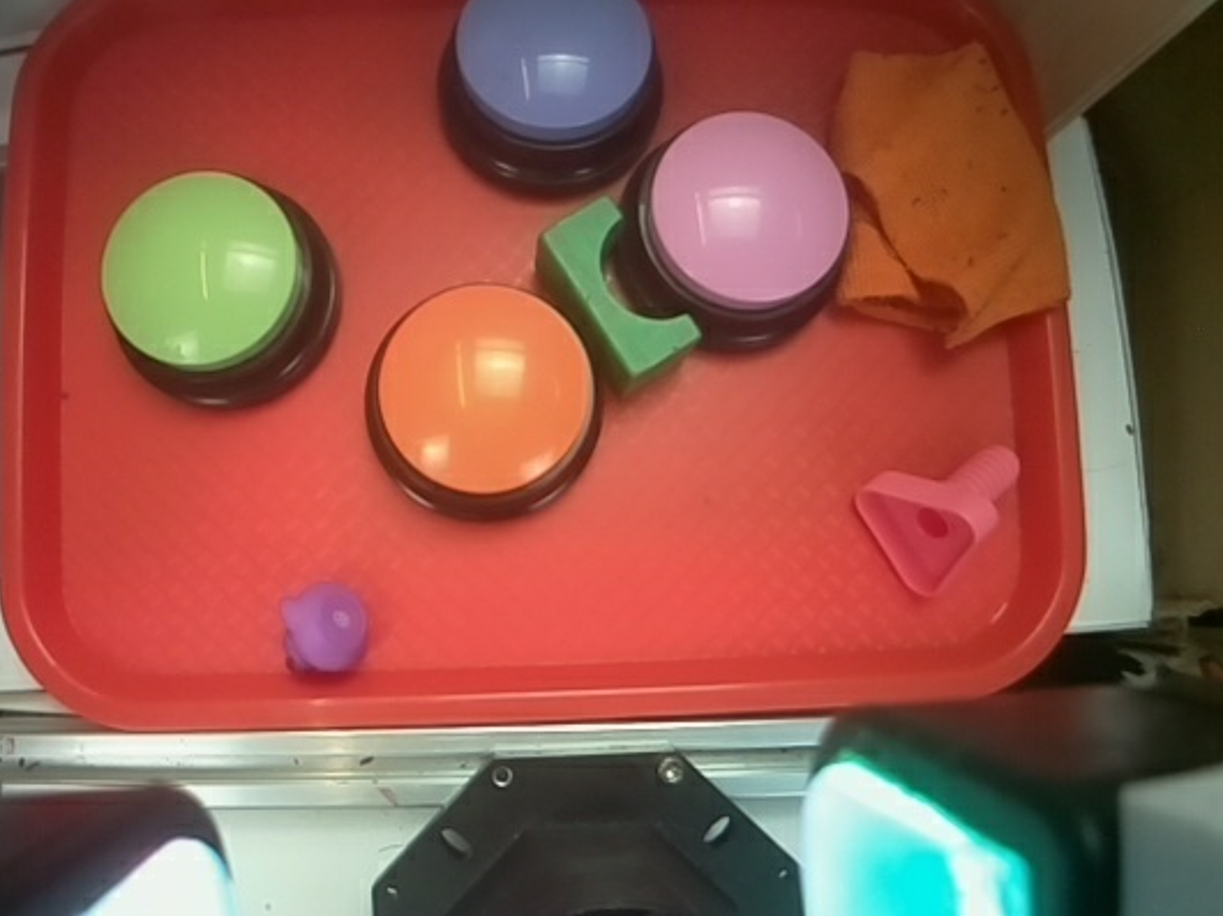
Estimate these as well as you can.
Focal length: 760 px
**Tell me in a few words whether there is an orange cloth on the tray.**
Yes, at the upper right.

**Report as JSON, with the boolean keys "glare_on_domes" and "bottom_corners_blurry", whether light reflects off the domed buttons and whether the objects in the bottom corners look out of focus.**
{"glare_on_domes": true, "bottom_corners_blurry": true}

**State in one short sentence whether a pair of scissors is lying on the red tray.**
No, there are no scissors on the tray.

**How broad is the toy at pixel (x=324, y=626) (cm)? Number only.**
2.9

